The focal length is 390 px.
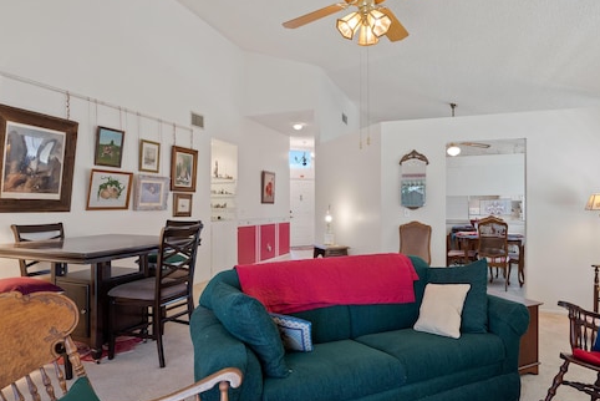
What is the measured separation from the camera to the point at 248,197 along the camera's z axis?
280 inches

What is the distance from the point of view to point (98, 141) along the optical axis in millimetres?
4351

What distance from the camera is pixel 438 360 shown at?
2.05 meters

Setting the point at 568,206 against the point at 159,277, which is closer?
the point at 159,277

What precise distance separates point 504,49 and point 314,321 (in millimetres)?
3939

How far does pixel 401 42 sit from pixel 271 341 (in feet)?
13.7

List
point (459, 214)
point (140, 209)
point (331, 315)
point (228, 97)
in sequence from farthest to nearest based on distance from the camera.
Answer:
point (459, 214) > point (228, 97) > point (140, 209) > point (331, 315)

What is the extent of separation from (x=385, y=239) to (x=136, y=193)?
3243mm

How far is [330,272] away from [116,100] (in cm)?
345

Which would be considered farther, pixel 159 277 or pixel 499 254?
pixel 499 254

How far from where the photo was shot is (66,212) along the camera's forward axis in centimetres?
405

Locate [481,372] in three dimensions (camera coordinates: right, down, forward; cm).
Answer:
(104, 99, 217)

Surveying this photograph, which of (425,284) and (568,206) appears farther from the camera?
(568,206)

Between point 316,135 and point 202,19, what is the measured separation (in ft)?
7.80

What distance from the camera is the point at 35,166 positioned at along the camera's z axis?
12.3 feet

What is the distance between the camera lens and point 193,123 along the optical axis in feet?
18.9

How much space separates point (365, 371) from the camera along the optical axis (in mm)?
1892

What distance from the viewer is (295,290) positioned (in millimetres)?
2375

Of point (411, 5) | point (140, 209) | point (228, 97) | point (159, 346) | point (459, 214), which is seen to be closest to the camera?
point (159, 346)

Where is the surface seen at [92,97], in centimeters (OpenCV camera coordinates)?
(-220, -109, 431)

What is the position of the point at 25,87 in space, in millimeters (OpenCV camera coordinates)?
(-2461, -1008, 3677)

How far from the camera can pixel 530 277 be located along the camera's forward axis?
4.52m

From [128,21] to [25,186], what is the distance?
2268mm
